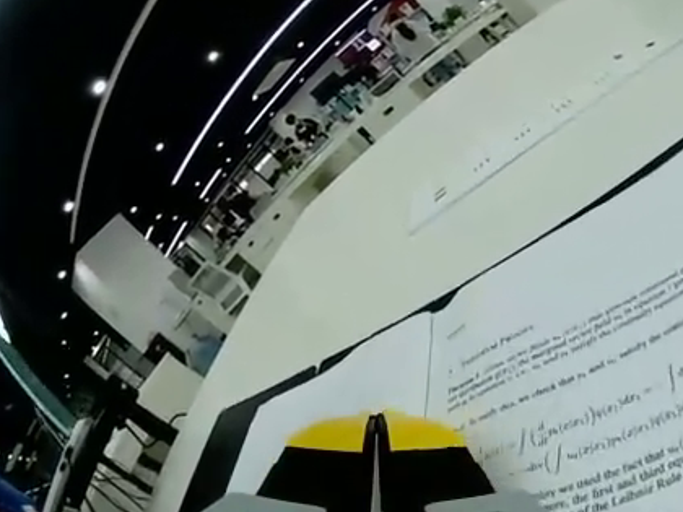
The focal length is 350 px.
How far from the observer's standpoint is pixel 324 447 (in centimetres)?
8.2

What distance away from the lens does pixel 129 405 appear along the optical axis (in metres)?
0.44

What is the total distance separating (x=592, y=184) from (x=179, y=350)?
461.2cm

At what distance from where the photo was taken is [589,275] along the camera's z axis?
3.92 inches

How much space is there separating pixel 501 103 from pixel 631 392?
36.0cm

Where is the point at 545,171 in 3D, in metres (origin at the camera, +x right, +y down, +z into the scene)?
(0.124, -0.053, 0.180)

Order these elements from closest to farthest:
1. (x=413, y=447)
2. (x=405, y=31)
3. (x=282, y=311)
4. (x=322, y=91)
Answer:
(x=413, y=447) < (x=282, y=311) < (x=405, y=31) < (x=322, y=91)

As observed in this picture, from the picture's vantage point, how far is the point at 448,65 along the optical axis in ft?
12.46

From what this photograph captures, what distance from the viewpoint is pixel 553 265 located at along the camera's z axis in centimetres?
11.8

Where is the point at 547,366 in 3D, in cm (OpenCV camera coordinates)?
(6.5, 3.5, 9.1)

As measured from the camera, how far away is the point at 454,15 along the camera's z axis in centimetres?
415.7

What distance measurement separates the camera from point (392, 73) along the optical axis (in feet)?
11.77

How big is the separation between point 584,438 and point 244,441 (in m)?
0.25

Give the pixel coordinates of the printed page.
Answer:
(649,407)

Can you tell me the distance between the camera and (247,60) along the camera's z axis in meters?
4.48

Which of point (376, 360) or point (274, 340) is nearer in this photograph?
point (376, 360)

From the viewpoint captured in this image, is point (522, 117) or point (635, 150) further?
point (522, 117)

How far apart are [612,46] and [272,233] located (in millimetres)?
2549
